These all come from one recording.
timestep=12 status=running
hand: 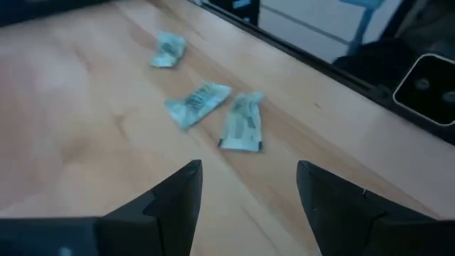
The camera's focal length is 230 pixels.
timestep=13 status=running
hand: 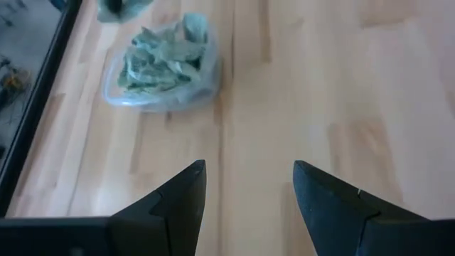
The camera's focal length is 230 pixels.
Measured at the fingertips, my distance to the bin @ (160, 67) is 18.2 cm.
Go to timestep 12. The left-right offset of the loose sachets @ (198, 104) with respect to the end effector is 3.6 cm left.
